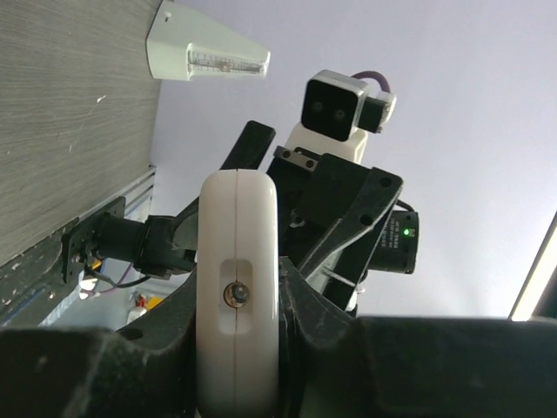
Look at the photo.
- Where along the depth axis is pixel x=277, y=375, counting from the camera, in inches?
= 2.8
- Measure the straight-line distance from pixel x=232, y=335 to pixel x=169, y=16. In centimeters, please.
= 66.8
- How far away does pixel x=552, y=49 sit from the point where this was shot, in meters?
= 0.789
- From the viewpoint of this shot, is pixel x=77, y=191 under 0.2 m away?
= nope
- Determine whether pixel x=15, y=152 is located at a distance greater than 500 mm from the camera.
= nope
